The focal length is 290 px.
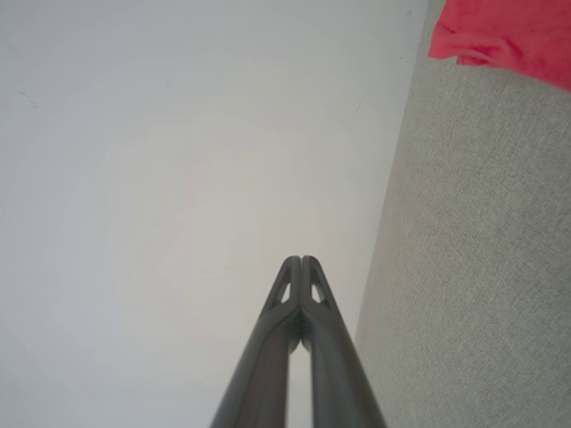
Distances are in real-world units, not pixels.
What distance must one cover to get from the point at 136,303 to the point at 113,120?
405mm

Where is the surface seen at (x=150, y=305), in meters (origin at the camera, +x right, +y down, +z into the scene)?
(-0.311, 0.211, 0.685)

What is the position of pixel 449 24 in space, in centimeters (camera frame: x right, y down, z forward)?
(8.8, -10.3, 15.1)

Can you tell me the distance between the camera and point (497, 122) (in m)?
0.17

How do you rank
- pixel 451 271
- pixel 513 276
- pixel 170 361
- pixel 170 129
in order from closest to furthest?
1. pixel 513 276
2. pixel 451 271
3. pixel 170 129
4. pixel 170 361

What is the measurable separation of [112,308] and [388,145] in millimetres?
702

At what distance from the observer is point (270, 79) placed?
50.4 cm

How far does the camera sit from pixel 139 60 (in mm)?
480

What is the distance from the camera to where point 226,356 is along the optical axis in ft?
2.50

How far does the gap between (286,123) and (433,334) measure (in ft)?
1.35

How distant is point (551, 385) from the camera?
0.13m

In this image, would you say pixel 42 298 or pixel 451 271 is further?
pixel 42 298

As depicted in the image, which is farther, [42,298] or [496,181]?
[42,298]

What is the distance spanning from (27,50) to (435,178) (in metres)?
0.64

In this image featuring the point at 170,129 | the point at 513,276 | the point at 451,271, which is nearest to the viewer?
the point at 513,276

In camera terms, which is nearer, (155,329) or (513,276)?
(513,276)

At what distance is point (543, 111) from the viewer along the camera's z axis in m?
0.14

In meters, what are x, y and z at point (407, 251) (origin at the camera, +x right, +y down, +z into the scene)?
(0.129, 0.040, 0.306)

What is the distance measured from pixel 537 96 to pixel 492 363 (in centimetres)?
15.7

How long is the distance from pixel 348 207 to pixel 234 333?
42.3 centimetres

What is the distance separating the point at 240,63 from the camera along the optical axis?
0.49 meters

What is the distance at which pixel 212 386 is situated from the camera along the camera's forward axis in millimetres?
805

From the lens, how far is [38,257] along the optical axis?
2.046 feet
